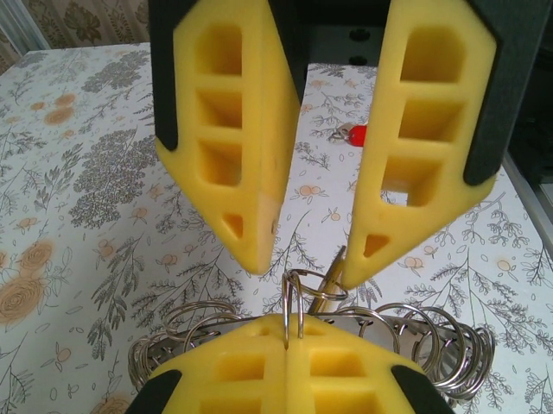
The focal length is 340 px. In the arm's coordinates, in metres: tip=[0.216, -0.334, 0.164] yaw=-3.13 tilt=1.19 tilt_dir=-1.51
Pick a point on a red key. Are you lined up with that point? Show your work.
Red key: pixel (358, 133)
Spot straight below the gripper: below the picture
Error right in the picture ≈ 0.066 m
Error up in the picture ≈ 0.260 m
Picture right, in the arm's axes = (cos(yaw), sin(yaw)) = (cos(-3.13), sin(-3.13)) = (-1.000, -0.012)
Picture up, in the arm's axes = (-sin(yaw), cos(yaw)) = (0.012, -1.000)
Move = error right · picture right + error up · picture up = 0.066 · (-1.000, -0.012) + 0.260 · (0.012, -1.000) = (-0.063, -0.261) m
Target = tip + move = (0.216, -0.334) + (-0.063, -0.261) = (0.153, -0.595) m
Length of the move = √((-0.063)² + (-0.261)²) = 0.268 m
Lined up (within 0.02 m)? 0.268 ≥ 0.02, so no
